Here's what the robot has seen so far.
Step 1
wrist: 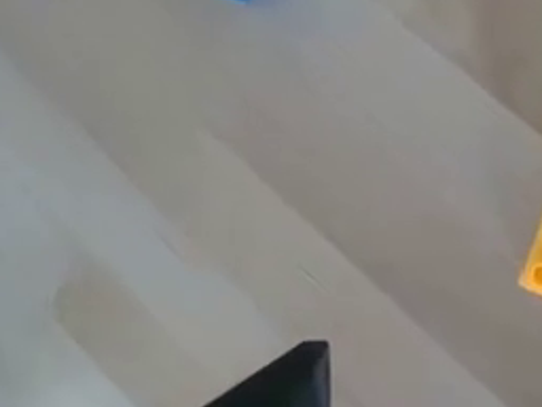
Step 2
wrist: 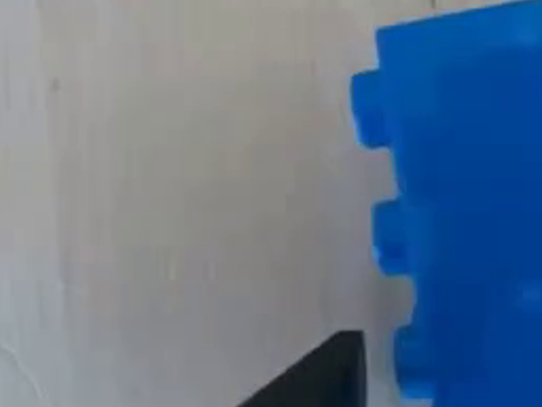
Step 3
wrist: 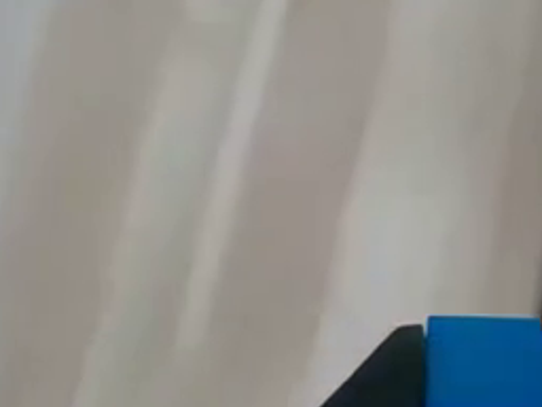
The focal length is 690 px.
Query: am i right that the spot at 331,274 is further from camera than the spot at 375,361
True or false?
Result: True
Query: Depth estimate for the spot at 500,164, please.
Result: 31.4 cm
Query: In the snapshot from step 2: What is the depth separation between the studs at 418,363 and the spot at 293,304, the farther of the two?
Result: 2.9 cm
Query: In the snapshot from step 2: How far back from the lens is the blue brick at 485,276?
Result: 7.1 cm
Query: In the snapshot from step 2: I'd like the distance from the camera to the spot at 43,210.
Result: 11.4 cm
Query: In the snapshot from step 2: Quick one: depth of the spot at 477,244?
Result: 7.1 cm
